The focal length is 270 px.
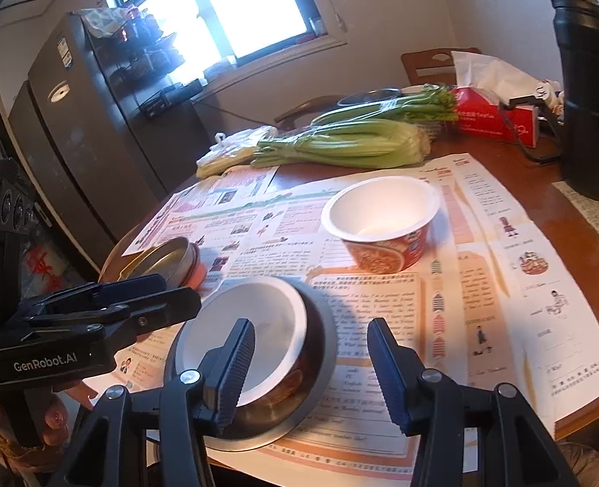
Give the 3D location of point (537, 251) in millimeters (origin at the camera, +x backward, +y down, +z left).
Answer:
(-178, 5, -224)

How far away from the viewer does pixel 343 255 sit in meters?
0.273

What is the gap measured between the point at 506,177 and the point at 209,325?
1.275ft

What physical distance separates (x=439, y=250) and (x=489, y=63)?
0.374 meters

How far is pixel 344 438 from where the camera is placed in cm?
13.9

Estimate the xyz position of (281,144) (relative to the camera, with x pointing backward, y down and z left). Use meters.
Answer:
(-0.520, -0.203, 0.038)

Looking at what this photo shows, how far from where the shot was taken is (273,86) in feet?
4.215

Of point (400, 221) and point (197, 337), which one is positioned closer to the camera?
point (197, 337)

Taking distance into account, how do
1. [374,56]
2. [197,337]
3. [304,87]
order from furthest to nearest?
[304,87], [374,56], [197,337]

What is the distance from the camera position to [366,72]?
1.170 metres

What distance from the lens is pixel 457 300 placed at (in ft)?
0.604

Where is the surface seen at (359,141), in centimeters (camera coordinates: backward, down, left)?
(-39.2, -16.2, -9.3)

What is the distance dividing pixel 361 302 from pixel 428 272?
6.6cm

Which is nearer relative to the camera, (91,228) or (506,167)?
(506,167)

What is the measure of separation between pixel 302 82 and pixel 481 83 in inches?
45.06

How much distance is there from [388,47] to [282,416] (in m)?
1.531

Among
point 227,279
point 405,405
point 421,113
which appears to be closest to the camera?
point 405,405

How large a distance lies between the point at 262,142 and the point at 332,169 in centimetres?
22.1

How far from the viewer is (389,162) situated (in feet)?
1.223

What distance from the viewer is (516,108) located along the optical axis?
0.890 feet

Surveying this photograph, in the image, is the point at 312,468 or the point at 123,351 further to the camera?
the point at 123,351

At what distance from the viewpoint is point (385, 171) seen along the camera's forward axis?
0.382 metres

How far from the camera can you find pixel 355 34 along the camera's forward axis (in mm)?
1048
